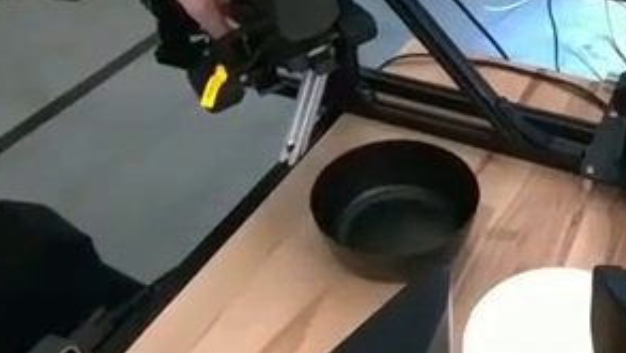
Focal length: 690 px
Q1. What distance is the surface at (x=291, y=197) from the camera at? [cm]
A1. 74.3 centimetres.

Q2. Find the distance between the surface at (x=161, y=167) and the camera. [cm]
A2. 214.2 centimetres.

Q3. Please give distance of the surface at (x=543, y=294) from the surface at (x=161, y=167). [cm]
A3. 171.5 centimetres.

Q4. Under 200 centimetres from the camera, the surface at (x=614, y=240)? Return a boolean.
A4. True

Q5. Estimate depth: the surface at (x=445, y=84). [cm]
A5. 85.4 centimetres.

Q6. Compare the depth of the surface at (x=454, y=321) and the surface at (x=601, y=123); which is closer to the camera?
A6. The surface at (x=454, y=321).

Q7. how far away is the surface at (x=543, y=294) from the camera in this shot
[cm]
A7. 54.3 centimetres.

Q8. How far is it from the surface at (x=291, y=197) over to the surface at (x=601, y=123)? [cm]
A8. 34.8 centimetres.

